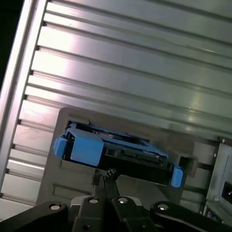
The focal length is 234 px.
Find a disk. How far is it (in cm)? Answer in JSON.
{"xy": [127, 155], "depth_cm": 21.3}
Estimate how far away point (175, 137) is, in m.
0.364
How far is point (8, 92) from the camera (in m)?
0.362
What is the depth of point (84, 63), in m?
0.366
